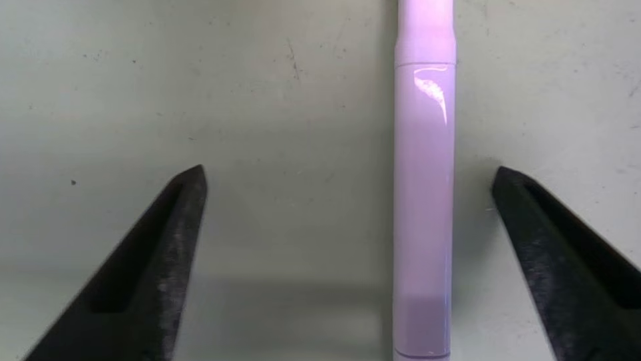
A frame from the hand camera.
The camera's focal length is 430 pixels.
Q: Pick the farther one: the spot at (x=322, y=4) or the spot at (x=535, y=277).
a. the spot at (x=535, y=277)
b. the spot at (x=322, y=4)
A: b
Q: What's the depth to the spot at (x=239, y=78)?
a. 7 centimetres
b. 39 centimetres
c. 22 centimetres
d. 13 centimetres
A: d
Q: What's the z-distance of the spot at (x=598, y=254) from the camera?
a. 15 centimetres
b. 5 centimetres
c. 9 centimetres
d. 3 centimetres
A: c
Q: How much distance separates the camera from the spot at (x=194, y=215)?
a. 8 centimetres
b. 23 centimetres
c. 16 centimetres
d. 11 centimetres
A: d
